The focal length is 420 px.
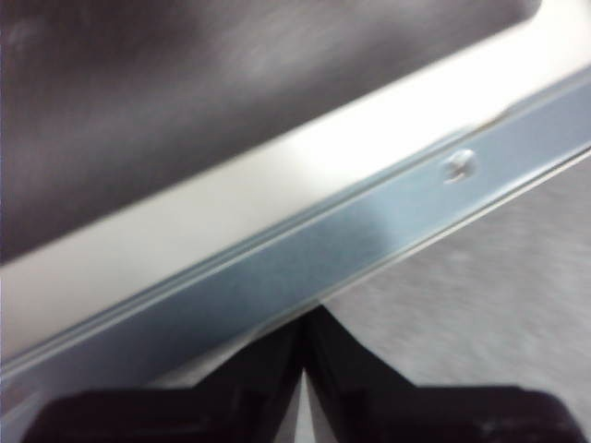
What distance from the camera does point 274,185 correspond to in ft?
0.371

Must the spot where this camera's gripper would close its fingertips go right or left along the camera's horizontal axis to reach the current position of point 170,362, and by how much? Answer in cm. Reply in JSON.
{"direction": "left", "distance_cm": 3.3}

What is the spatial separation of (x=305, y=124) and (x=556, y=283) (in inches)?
5.12

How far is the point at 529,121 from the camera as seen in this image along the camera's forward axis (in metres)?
0.125

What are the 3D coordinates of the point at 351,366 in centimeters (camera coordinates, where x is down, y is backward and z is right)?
(3.0, -8.6, 1.0)

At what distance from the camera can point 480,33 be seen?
0.578ft

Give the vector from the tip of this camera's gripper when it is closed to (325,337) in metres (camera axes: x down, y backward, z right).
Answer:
(-0.002, 0.024, 0.004)

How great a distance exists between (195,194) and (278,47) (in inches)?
3.07

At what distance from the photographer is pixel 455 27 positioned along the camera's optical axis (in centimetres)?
17.4

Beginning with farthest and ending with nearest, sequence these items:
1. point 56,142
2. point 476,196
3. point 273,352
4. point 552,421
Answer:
point 56,142 → point 476,196 → point 273,352 → point 552,421

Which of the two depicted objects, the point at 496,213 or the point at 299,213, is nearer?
the point at 299,213

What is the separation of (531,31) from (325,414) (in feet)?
0.417

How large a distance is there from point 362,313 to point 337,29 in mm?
111

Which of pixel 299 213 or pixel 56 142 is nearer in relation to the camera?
pixel 299 213

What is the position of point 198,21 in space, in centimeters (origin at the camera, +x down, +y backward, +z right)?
(-7.2, -15.2, -3.8)

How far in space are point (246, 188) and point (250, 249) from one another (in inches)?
0.65

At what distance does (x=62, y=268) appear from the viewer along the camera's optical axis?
0.105 metres

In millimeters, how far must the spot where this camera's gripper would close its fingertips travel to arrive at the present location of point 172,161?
75

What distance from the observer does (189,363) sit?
103mm

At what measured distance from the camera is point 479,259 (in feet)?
0.581

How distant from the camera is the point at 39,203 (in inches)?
5.53

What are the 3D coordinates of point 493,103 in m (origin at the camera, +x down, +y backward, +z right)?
(-0.035, -0.125, 0.057)

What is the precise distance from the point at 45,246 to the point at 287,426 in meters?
0.100

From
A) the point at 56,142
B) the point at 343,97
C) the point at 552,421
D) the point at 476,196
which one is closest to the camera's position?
the point at 552,421

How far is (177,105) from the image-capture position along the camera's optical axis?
0.493 ft

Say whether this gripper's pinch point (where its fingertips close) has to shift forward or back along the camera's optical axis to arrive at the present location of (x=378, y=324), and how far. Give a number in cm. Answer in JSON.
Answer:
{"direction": "forward", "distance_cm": 4.3}

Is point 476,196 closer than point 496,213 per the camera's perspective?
Yes
